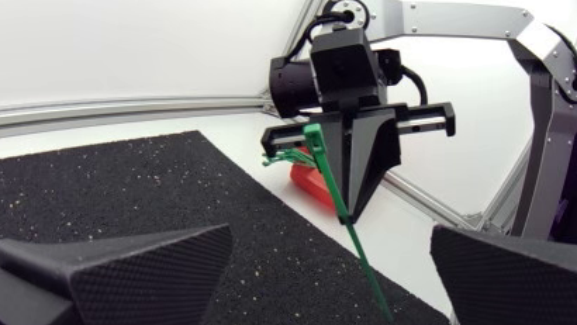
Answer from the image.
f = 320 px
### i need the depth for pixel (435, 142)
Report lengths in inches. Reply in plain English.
From the lens, pixel (435, 142) is about 29.6 inches away.

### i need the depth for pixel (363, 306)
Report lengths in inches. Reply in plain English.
From the lens, pixel (363, 306) is about 15.4 inches away.

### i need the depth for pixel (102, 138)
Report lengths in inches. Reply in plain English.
From the lens, pixel (102, 138) is about 19.8 inches away.

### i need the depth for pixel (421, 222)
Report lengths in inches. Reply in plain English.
From the lens, pixel (421, 222) is about 27.7 inches away.

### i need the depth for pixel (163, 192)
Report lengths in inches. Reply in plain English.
From the lens, pixel (163, 192) is about 17.4 inches away.

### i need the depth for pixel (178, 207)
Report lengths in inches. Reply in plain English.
From the lens, pixel (178, 207) is about 16.9 inches away.

